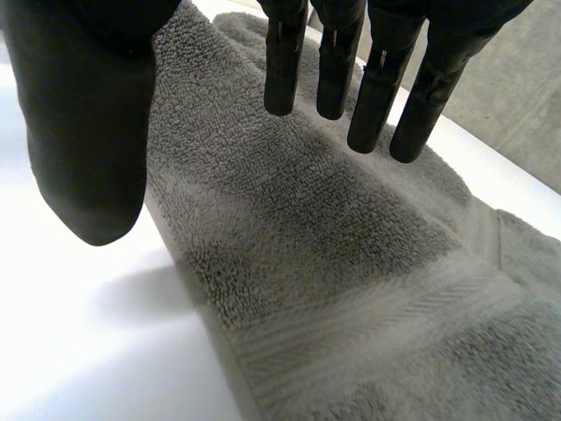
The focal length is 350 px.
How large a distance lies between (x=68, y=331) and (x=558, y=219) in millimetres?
556

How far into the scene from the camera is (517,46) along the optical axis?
57.7 cm

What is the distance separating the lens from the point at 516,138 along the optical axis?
593 mm

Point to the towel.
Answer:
(333,238)

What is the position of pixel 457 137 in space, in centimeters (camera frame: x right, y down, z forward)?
(30.4, -11.9, 58.1)

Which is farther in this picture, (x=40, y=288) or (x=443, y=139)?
(x=443, y=139)

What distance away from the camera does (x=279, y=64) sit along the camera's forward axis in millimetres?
144

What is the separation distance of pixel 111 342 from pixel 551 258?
34.8cm

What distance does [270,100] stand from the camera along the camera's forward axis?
6.16 inches

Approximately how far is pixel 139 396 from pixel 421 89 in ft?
0.47

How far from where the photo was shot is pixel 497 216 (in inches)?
12.98

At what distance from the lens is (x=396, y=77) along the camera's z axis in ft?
0.41

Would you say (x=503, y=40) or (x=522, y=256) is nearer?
(x=522, y=256)

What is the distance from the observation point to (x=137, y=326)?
13.8cm

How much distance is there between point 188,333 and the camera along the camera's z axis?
14.2 centimetres

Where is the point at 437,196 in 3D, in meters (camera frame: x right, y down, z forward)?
(0.144, -0.010, 0.308)

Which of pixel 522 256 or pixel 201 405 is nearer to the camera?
pixel 201 405

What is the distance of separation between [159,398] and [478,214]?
11.93 inches
